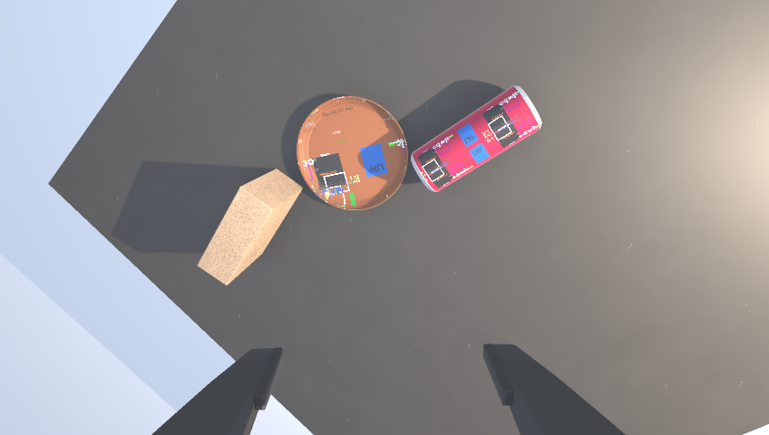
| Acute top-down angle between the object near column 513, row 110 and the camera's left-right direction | 35° |
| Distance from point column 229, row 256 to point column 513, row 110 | 343 mm |
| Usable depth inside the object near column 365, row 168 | 11 mm |
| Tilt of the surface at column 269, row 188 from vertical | 0° |
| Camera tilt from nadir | 21° |
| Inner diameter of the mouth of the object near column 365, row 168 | 134 mm |
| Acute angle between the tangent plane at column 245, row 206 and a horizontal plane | 0° |
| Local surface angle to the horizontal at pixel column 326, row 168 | 0° |
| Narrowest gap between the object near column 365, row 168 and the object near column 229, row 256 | 13 mm |
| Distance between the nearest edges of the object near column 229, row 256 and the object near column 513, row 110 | 148 mm |
